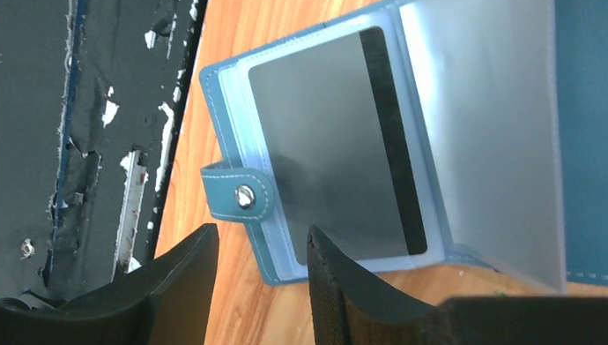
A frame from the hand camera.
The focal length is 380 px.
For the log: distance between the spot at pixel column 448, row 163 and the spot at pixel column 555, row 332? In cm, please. 11.0 cm
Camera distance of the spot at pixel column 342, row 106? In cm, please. 14.3 cm
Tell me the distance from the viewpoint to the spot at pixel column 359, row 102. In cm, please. 14.1 cm
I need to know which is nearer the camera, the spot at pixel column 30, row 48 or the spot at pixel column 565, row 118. the spot at pixel column 565, row 118
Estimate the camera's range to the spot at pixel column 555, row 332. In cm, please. 3.3 cm
